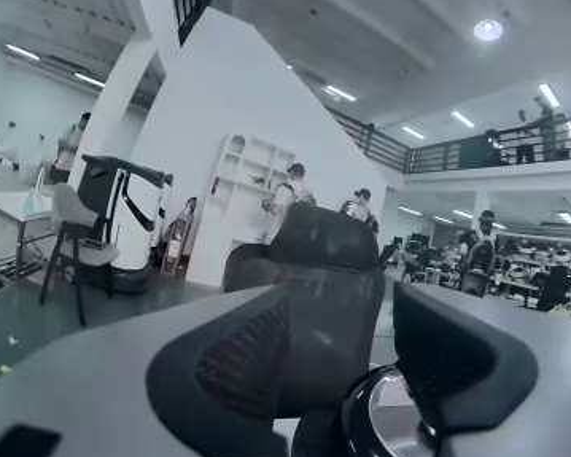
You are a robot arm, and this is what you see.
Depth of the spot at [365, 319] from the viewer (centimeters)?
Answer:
It's about 78.5 cm away.
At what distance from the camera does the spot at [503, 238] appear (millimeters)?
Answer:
That's 3553 mm.
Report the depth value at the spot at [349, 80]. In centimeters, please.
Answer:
I'd estimate 730.0 cm.
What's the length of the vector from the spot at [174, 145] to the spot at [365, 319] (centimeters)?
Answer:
Just about 338.8 cm.
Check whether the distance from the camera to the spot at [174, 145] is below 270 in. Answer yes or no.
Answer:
Yes
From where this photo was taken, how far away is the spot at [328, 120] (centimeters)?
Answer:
Roughly 380.7 cm.
